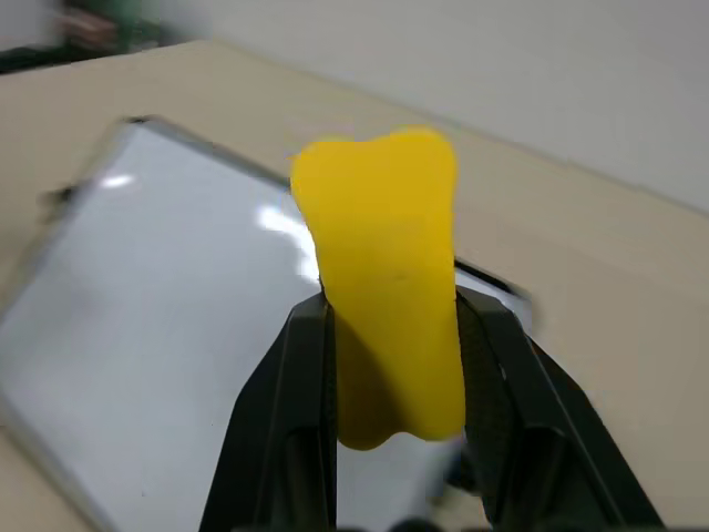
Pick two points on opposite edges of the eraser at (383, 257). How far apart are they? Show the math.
True size: about 6.3 cm
Opposite edges: (369, 141), (406, 432)
Size in the image = sqrt((406 - 369)^2 + (432 - 141)^2) = 293 px
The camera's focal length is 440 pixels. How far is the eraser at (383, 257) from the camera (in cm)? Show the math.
Distance from the camera = focal length * true size / size in the image = 440 * 6.3 / 293 = 9.5 cm
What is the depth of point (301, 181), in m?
0.097
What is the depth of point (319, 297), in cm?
9.4
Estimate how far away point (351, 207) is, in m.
0.095
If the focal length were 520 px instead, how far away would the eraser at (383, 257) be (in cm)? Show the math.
Distance from the camera = focal length * true size / size in the image = 520 * 6.3 / 293 = 11.2 cm
